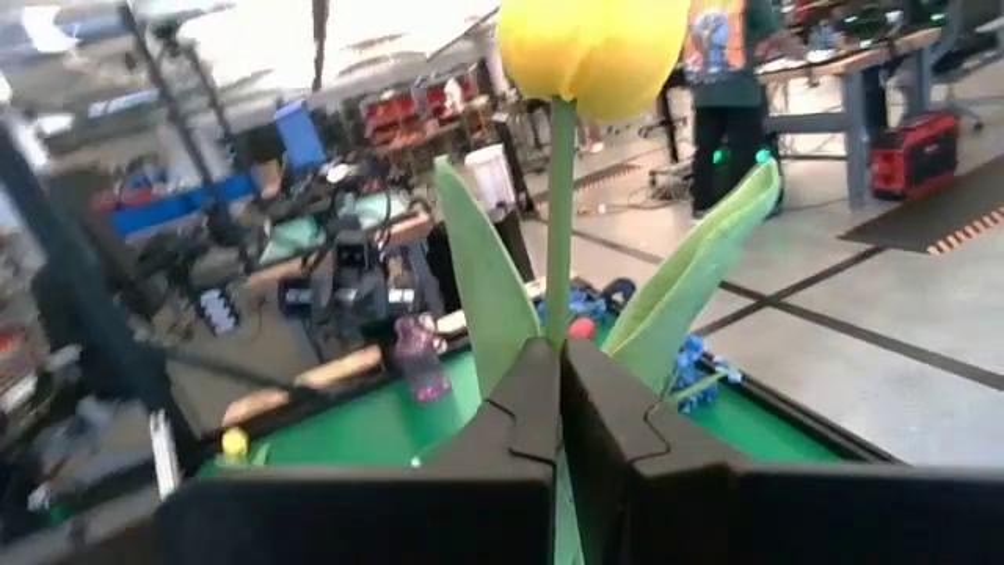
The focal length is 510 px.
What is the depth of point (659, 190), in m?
4.62
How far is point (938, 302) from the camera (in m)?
2.09
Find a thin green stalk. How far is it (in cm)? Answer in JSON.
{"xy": [562, 109], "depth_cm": 10.3}
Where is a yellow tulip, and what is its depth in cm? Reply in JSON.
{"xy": [590, 49], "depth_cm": 9.5}
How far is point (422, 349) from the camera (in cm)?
81.2
